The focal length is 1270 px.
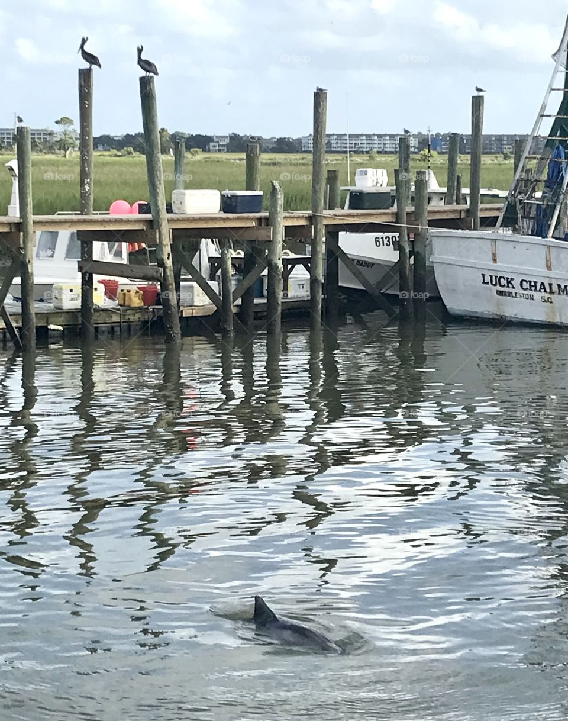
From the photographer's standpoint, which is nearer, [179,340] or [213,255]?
[179,340]

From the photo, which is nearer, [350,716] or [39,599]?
[350,716]

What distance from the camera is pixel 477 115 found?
2709cm

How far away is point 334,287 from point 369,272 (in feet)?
7.98

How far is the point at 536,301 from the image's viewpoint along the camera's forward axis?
81.0 ft

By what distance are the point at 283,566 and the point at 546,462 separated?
14.9 feet

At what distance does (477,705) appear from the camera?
25.8 ft

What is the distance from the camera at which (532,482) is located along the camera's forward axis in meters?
12.9

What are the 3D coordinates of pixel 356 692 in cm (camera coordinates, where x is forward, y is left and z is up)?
(798, -46, -209)

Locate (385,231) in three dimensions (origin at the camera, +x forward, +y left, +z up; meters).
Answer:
(26.48, -2.12, 2.68)

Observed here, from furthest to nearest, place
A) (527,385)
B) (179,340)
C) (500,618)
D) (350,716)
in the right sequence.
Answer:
(179,340), (527,385), (500,618), (350,716)

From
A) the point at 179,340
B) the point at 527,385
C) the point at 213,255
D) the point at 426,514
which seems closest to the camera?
the point at 426,514

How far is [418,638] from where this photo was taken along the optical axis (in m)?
8.83

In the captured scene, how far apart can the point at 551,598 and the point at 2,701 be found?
4.14 meters

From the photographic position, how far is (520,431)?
1541 centimetres

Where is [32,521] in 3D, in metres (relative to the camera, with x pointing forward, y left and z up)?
(11.49, 2.28, -1.46)

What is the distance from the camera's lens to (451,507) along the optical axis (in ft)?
39.3

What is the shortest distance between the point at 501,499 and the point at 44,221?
36.2 ft

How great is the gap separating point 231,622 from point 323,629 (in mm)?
677

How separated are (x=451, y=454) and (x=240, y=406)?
386 centimetres

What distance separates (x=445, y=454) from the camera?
14195 mm

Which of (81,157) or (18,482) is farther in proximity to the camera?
(81,157)

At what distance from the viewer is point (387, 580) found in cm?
995
